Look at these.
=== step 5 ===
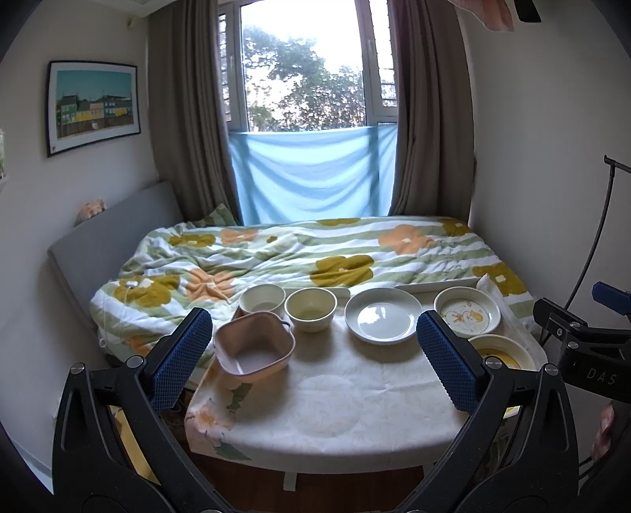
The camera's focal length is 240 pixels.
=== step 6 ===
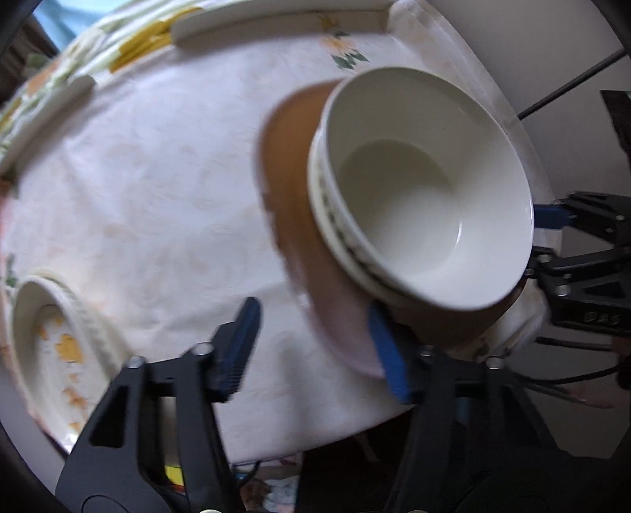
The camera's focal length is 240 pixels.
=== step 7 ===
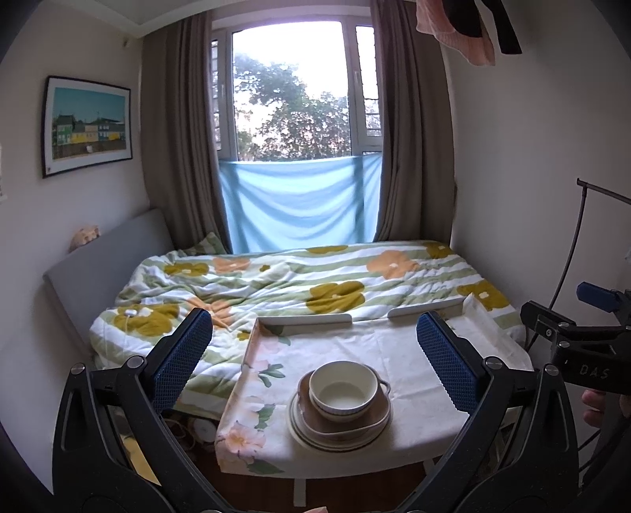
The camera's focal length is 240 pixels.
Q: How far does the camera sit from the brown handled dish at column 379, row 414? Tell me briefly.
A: About 338mm.
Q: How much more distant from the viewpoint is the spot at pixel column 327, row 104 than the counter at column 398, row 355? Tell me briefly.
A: Roughly 1124mm.
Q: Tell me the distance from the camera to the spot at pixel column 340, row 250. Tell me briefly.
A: Depth: 1636mm.
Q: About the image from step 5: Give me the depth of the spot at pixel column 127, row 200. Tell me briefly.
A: 1099mm.
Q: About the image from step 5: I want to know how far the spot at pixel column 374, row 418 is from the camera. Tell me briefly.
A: Close to 344mm.
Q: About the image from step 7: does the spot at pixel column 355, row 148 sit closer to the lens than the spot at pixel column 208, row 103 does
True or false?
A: False.
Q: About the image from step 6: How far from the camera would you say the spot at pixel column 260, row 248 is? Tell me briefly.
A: Somewhere near 169mm.
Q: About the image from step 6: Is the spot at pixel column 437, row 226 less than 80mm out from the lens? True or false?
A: False.
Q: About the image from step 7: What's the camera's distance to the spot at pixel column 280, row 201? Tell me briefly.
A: It's roughly 1755mm from the lens.
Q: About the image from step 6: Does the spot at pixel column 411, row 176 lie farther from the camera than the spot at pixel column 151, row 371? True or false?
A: True.
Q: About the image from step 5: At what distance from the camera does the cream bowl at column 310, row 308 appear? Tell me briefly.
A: I'd estimate 605mm.
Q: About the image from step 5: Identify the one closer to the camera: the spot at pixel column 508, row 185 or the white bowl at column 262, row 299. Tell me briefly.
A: Pretty sure it's the white bowl at column 262, row 299.
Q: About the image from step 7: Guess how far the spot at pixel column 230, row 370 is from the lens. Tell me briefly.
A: Approximately 759mm.
